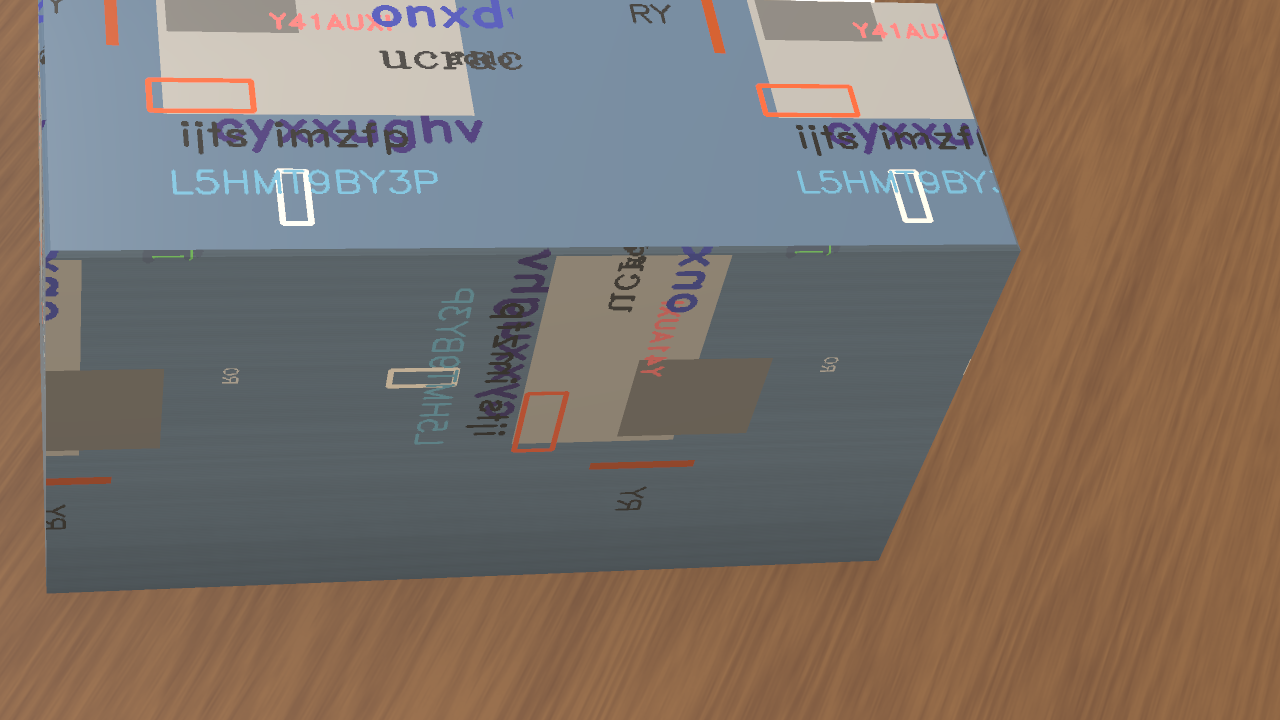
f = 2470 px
- What depth does the camera see the box at pixel (497,284) at?
- About 40.5 cm
- Give the depth of the spot at (1273,407) relative to the camera.
- About 54.0 cm
- how far away is the box at pixel (497,284) from the spot at (794,134)
- About 6.1 cm
- Measure the straight-line distance from the spot at (1205,291) to the spot at (828,610).
- About 13.3 cm
- Estimate the real-world distance between the spot at (1273,407) and the spot at (339,626).
- About 21.3 cm
- Of the spot at (1071,115) and the spot at (794,134), which lies nearer to the camera?
- The spot at (794,134)
- depth from camera for the spot at (339,626)
- About 46.2 cm
- I need to know: is the spot at (828,610) over 90 cm from the camera? Return a boolean.
- False
